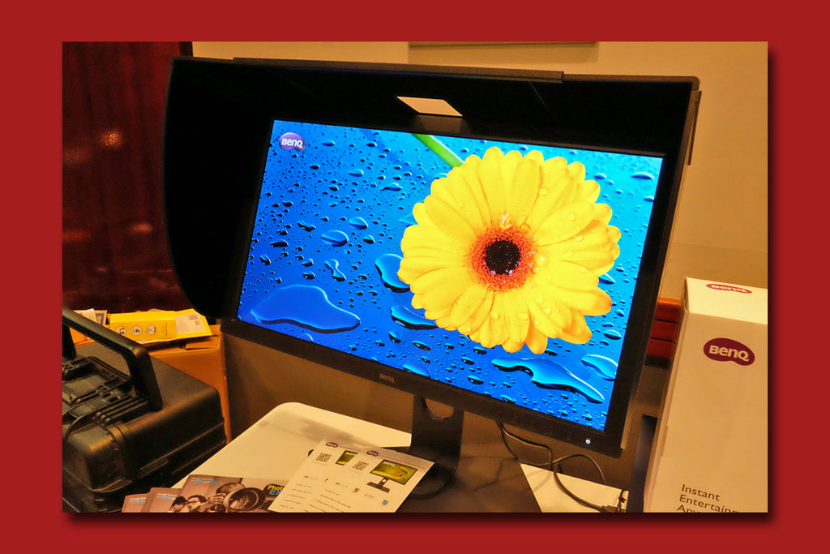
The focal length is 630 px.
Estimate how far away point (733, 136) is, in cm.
83.8
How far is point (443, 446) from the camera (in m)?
0.824
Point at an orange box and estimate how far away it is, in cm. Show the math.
Position in the image: (201, 364)
Edge pixels: (181, 342), (230, 440)
Span in the image = √((230 − 181)² + (440 − 342)²) = 110 px
Real span ≈ 21.0 cm
Distance = focal length × real span ÷ span in the image = 630 × 21.0 ÷ 110 = 120.3 cm
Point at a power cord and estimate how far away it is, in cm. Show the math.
Position in the image: (557, 470)
Edge pixels: (497, 424), (622, 511)
Span in the image = √((622 − 497)² + (511 − 424)²) = 152 px
Real span ≈ 20.9 cm
Distance = focal length × real span ÷ span in the image = 630 × 20.9 ÷ 152 = 86.6 cm
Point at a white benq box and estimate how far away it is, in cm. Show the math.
Position in the image: (714, 407)
Edge pixels: (700, 512), (729, 284)
Span in the image = √((729 − 700)² + (512 − 284)²) = 230 px
Real span ≈ 23.9 cm
Distance = focal length × real span ÷ span in the image = 630 × 23.9 ÷ 230 = 65.5 cm
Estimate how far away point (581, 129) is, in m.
0.660
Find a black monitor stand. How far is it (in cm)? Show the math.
Position in the image: (435, 446)
Edge pixels: (425, 400), (434, 495)
Span in the image = √((434 − 425)² + (495 − 400)²) = 95 px
Real span ≈ 12.5 cm
Distance = focal length × real span ÷ span in the image = 630 × 12.5 ÷ 95 = 82.9 cm
